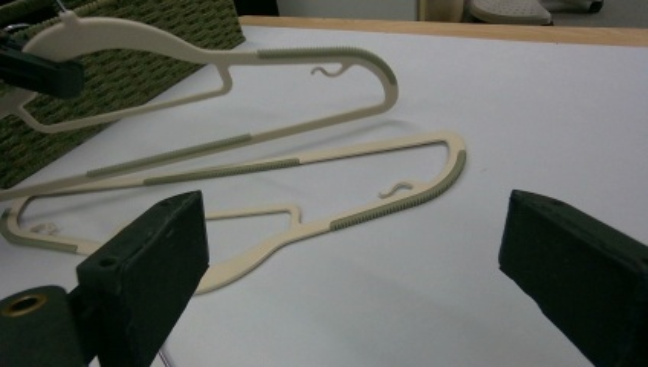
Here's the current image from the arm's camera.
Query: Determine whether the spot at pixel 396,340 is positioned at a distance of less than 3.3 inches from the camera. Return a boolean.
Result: False
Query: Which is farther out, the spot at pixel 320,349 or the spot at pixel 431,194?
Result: The spot at pixel 431,194
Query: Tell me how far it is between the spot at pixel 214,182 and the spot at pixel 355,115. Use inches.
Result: 5.6 inches
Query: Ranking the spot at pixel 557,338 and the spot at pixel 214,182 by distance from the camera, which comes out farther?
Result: The spot at pixel 214,182
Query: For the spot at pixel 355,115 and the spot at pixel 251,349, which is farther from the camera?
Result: The spot at pixel 355,115
